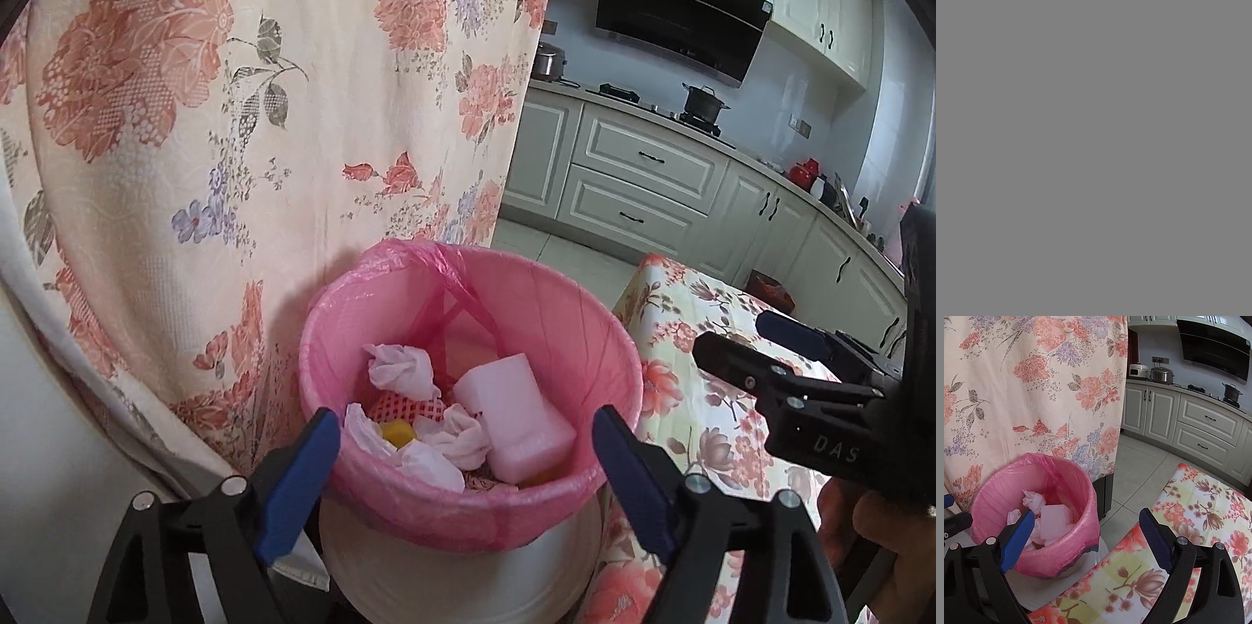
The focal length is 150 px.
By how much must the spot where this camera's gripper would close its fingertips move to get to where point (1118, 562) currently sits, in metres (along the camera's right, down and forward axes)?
(0.045, 0.111, 0.075)

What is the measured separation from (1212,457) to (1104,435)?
139.1cm

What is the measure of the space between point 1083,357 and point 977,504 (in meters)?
0.46

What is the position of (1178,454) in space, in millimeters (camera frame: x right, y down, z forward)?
(960, -183, 1548)

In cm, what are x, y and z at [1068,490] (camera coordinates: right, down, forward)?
(-7.1, 5.1, 34.8)

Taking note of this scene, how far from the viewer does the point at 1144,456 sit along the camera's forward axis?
1.58 metres

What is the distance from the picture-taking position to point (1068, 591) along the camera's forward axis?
163mm

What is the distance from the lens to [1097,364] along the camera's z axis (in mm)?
377

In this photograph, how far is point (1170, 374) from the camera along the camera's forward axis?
1.32 meters

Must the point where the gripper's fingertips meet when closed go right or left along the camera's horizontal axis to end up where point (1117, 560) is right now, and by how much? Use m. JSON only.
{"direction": "right", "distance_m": 0.043}

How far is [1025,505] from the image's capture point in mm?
331

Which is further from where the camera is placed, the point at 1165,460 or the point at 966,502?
the point at 1165,460

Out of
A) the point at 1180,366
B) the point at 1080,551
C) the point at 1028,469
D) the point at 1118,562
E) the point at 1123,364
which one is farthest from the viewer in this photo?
the point at 1180,366

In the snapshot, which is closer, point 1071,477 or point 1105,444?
point 1071,477

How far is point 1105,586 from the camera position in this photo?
0.559ft

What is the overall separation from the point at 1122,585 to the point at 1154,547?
0.15 m

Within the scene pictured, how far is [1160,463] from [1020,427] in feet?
4.75

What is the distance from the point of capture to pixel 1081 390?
39.1 centimetres

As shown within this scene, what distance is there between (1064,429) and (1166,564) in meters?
0.39

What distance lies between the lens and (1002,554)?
0.06 m

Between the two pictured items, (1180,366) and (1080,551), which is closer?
(1080,551)

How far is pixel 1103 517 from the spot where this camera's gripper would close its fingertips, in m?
0.89

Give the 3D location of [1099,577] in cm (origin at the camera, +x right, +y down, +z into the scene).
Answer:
(0.5, 16.7, 18.2)

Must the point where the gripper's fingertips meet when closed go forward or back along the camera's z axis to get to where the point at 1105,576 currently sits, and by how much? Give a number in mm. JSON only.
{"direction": "forward", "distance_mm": 55}

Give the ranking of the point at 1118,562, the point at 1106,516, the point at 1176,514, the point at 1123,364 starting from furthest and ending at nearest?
the point at 1106,516, the point at 1123,364, the point at 1176,514, the point at 1118,562

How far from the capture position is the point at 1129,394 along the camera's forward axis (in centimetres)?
160.4

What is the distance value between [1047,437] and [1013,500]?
0.19 m
